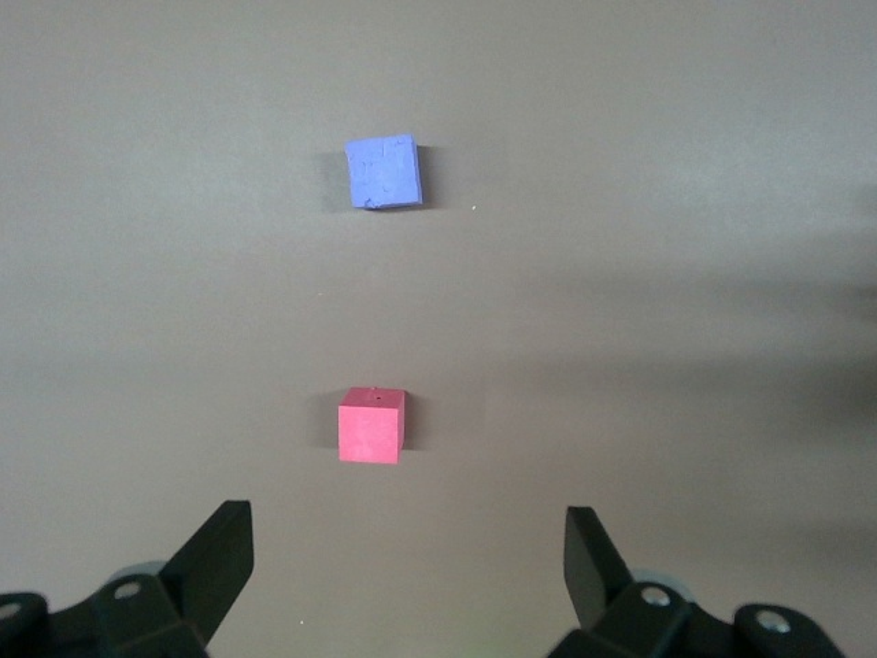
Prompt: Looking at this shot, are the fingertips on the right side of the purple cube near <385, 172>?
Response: yes

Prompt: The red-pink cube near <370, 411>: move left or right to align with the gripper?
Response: right

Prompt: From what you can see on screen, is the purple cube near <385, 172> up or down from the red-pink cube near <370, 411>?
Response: up

